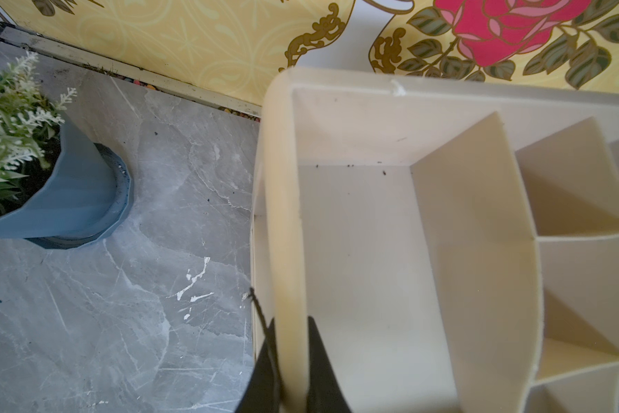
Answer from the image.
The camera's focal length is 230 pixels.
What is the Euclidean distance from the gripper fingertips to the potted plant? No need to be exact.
0.24 metres

